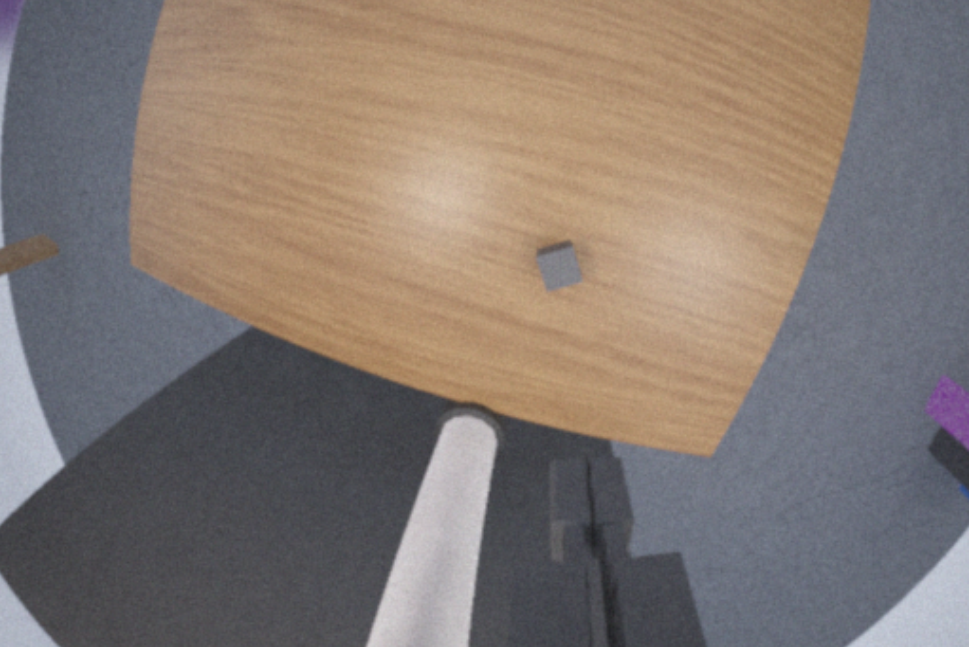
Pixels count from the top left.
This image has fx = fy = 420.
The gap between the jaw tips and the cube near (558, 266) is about 299 mm.
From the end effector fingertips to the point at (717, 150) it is 392 mm.
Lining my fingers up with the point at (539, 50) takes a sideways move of 23 mm to the left.
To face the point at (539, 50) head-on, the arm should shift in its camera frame up.
